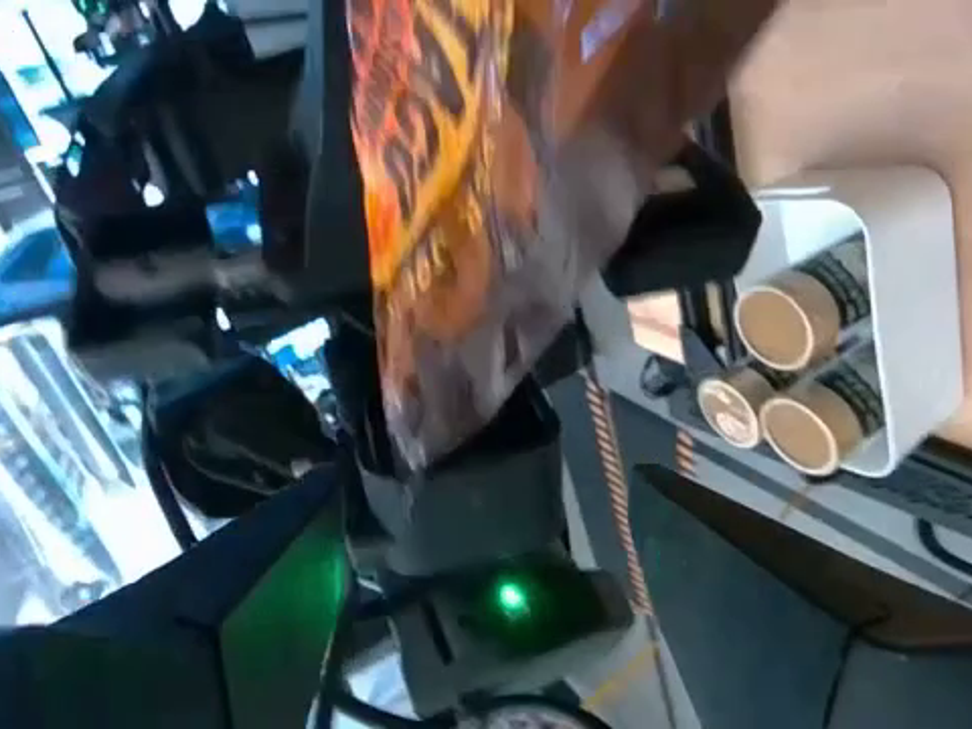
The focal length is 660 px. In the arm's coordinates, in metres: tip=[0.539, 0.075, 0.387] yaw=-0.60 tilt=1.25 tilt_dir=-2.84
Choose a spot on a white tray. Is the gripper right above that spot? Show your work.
White tray: pixel (914, 258)
Where the gripper would land: right of the image
Error right in the image ≈ -0.032 m
Error up in the image ≈ -0.215 m
Image right, in the arm's axes = (cos(yaw), sin(yaw)) = (cos(-0.60), sin(-0.60)) = (0.825, -0.565)
Image up, in the arm's axes = (-sin(yaw), cos(yaw)) = (0.565, 0.825)
Move = error right * image right + error up * image up = -0.032 * (0.825, -0.565) + (-0.215) * (0.565, 0.825) = (-0.148, -0.159) m
Goal = tip + move = (0.539, 0.075) + (-0.148, -0.159) = (0.391, -0.084) m
Length of the move = sqrt((-0.148)^2 + (-0.159)^2) = 0.217 m
Lined up (within 0.02 m)? 0.217 >= 0.02, so no
